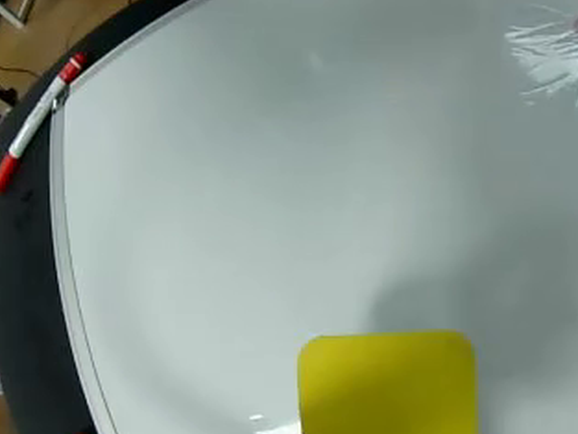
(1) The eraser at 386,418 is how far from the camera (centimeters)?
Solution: ~8.9cm
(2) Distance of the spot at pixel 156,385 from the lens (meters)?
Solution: ~0.189m
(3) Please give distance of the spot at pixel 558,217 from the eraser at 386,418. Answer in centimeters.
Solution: ~12.8cm
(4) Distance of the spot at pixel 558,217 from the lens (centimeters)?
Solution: ~14.9cm
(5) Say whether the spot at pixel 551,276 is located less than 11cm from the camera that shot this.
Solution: No
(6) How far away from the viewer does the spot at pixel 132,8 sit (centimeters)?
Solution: ~31.2cm
